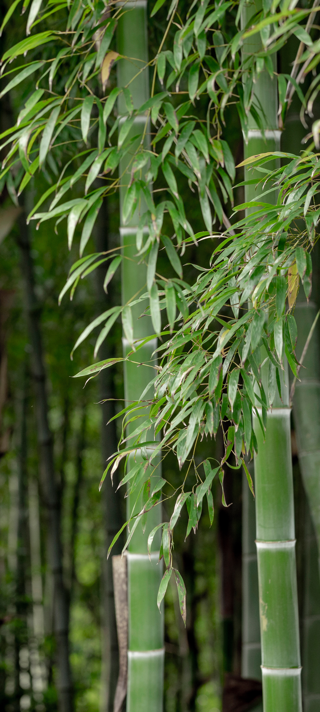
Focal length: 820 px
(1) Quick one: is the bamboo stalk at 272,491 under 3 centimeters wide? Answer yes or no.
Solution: No.
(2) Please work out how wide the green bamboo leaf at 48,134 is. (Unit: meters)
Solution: 0.016 meters.
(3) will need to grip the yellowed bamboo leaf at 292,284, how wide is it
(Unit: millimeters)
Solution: 18 millimeters.
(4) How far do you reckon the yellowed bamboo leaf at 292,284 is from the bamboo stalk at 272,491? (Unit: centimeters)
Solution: 40.9 centimeters.
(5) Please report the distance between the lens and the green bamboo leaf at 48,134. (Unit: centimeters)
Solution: 148.3 centimeters.
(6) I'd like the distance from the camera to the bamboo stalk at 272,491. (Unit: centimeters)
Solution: 160.0 centimeters.
